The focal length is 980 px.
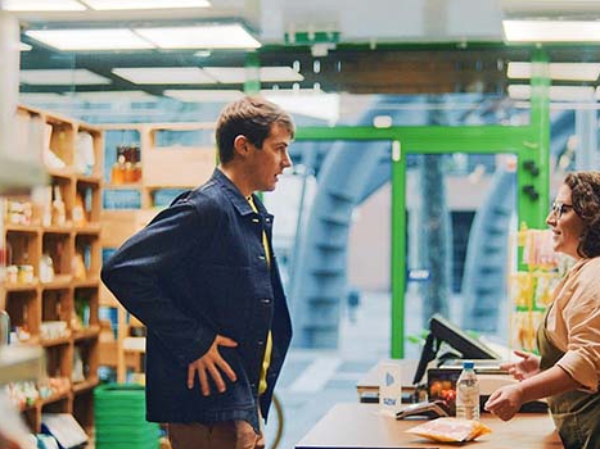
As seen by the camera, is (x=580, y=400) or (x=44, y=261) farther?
(x=44, y=261)

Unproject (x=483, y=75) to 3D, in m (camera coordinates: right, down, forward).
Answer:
(1.29, -1.05, 6.89)

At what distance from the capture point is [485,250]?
7039mm

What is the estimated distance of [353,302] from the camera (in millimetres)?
7315

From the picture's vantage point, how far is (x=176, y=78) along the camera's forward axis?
23.6 feet

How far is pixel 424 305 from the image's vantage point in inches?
274

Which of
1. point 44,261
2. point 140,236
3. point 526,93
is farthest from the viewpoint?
point 526,93

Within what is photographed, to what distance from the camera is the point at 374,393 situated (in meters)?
4.03

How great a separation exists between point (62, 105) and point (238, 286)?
14.8 feet

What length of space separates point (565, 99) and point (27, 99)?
3.64 m

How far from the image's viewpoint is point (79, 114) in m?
7.07

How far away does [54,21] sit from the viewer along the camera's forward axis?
6500mm

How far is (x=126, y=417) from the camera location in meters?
5.98

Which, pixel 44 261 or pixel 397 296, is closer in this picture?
pixel 44 261

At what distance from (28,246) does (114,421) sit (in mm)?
1193

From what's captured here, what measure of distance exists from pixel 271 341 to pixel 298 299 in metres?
4.34

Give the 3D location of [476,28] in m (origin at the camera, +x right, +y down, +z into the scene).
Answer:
(1.17, -1.30, 6.51)

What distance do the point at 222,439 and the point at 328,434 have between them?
1.76 feet

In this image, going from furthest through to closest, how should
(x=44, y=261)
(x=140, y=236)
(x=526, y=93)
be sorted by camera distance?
(x=526, y=93) > (x=44, y=261) > (x=140, y=236)

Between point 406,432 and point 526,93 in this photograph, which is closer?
point 406,432

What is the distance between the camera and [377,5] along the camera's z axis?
599 cm

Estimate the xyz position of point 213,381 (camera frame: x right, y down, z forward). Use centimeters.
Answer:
(-23, 43, 266)

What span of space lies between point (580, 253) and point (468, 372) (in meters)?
0.57
